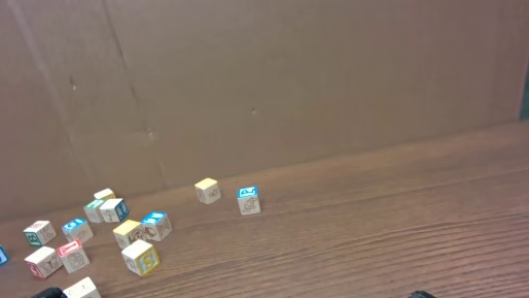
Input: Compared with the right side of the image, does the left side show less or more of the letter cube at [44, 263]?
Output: More.
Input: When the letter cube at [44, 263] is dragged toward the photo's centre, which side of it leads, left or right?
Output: Right.
